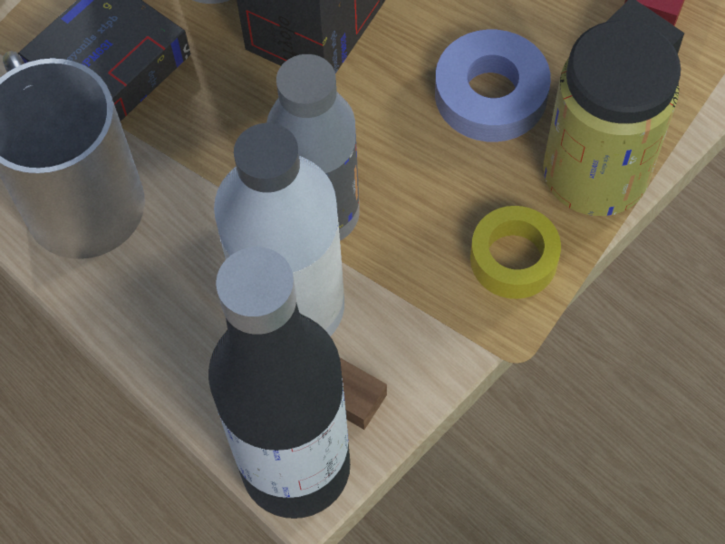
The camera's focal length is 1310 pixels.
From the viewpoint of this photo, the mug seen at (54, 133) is 77.2 centimetres away.
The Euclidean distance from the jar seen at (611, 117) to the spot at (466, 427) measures 104.9 centimetres.
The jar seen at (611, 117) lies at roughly 68.1 centimetres from the camera.
